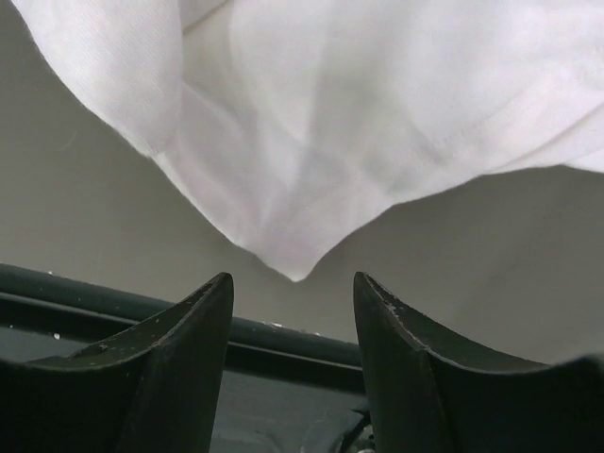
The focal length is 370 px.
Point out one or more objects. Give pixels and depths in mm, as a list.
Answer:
- white tee (330, 142): 125 mm

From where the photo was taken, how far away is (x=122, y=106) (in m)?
0.08

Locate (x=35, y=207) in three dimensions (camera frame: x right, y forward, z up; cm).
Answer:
(-10.9, 15.0, 0.9)

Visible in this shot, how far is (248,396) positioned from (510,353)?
0.15 m

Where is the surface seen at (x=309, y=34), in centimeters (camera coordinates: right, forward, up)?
(0.2, 10.3, 5.5)

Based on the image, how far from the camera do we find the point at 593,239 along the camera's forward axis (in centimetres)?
16.9

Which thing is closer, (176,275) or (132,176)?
(132,176)

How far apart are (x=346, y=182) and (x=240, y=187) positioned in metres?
0.04

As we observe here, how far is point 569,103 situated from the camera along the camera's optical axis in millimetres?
111

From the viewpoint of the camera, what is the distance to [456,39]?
10.0 centimetres

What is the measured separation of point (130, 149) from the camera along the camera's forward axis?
0.452 feet

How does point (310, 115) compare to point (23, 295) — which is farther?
point (23, 295)

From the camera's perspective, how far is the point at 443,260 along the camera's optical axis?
17.3 cm

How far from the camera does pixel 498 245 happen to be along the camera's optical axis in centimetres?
16.9

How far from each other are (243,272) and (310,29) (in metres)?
0.11

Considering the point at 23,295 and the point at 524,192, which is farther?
the point at 23,295

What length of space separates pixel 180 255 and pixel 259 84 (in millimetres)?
88

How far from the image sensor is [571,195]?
156mm
